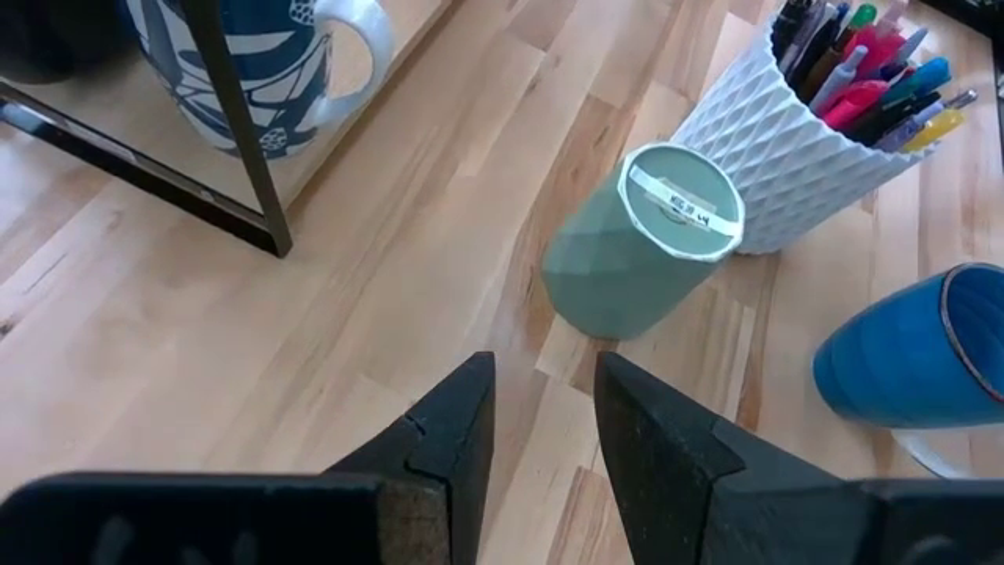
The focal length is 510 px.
Measured point to point, the green mug located at (650, 236) and the blue-and-white patterned mug located at (276, 30) are 177 mm apart.
To fit around the green mug located at (650, 236), the fingers should spread 69 mm.
The estimated depth of the pen cup located at (800, 171) from the camera is 289 mm.
A string stretched from the blue mug located at (907, 366) to the pen cup located at (800, 171) would measure 122 mm.
Measured along its longest side, the green mug located at (650, 236) is about 122 mm.
Looking through the camera, the blue mug located at (907, 366) is about 277 mm away.
The camera sees the blue-and-white patterned mug located at (276, 30) at a depth of 189 mm.
